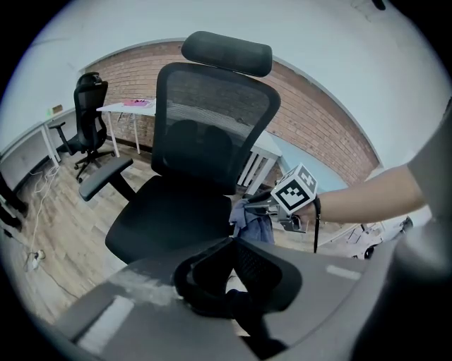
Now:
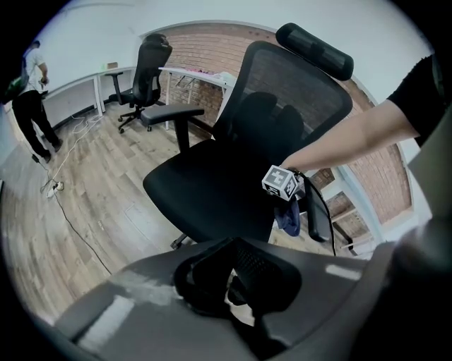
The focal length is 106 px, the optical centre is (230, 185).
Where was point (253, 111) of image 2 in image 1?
[179, 142]
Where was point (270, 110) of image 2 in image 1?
[194, 137]
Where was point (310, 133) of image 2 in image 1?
[242, 144]
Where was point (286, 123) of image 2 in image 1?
[213, 145]
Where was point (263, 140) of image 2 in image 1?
[198, 167]
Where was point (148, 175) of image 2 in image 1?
[108, 237]
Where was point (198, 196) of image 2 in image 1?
[151, 244]
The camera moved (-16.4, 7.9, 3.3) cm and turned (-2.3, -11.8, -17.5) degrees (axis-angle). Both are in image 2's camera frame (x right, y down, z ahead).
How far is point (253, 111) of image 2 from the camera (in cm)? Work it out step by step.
In image 1: (179, 142)
Lens distortion: too large to triangulate
Depth ≈ 40.5 cm
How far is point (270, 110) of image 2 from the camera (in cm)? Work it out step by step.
In image 1: (194, 137)
Lens distortion: too large to triangulate
Depth ≈ 38.1 cm
